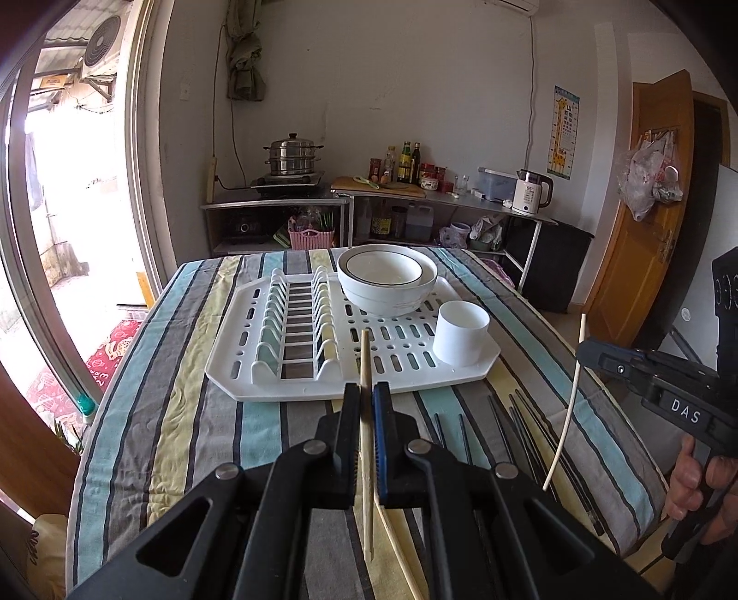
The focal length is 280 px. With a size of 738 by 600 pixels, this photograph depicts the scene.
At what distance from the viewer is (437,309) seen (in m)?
0.461

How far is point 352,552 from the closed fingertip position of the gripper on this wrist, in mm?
163

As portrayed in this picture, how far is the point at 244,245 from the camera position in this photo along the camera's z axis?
1.358 metres

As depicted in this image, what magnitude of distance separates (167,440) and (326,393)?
0.192 m

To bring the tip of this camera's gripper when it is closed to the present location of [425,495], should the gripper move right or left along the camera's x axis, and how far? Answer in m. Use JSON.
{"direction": "right", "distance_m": 0.017}

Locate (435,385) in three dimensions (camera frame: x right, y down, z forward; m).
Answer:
(0.082, 0.079, 0.317)

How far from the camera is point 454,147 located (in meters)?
1.411

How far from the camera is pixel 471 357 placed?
0.341m

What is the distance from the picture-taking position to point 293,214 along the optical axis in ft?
4.467

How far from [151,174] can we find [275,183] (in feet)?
1.901

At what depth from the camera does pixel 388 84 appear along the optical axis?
121.0 cm

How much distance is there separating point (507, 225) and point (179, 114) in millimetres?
1895

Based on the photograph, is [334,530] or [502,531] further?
[334,530]

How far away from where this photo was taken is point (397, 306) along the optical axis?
391mm

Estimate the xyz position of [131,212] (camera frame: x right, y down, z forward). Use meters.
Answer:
(-0.963, -0.435, 0.814)

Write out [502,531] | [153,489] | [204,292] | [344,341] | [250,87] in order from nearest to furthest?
[502,531] → [153,489] → [344,341] → [204,292] → [250,87]

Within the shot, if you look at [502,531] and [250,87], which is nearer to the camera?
[502,531]

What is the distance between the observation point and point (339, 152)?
1446mm

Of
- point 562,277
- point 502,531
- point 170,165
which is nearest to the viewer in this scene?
point 502,531

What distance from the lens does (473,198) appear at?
1.374 m

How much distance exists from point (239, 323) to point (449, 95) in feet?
5.558

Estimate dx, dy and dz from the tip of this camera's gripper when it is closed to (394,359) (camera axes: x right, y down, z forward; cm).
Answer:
(3.9, 2.0, 23.5)

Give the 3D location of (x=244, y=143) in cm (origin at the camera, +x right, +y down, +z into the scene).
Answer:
(-72.4, -104.2, 136.0)

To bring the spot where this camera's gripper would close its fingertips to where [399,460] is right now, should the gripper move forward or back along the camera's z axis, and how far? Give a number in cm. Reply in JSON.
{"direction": "back", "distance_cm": 5.6}

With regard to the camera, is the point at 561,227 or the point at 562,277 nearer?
the point at 561,227

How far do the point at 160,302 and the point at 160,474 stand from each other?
364 millimetres

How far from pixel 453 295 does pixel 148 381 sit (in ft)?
1.657
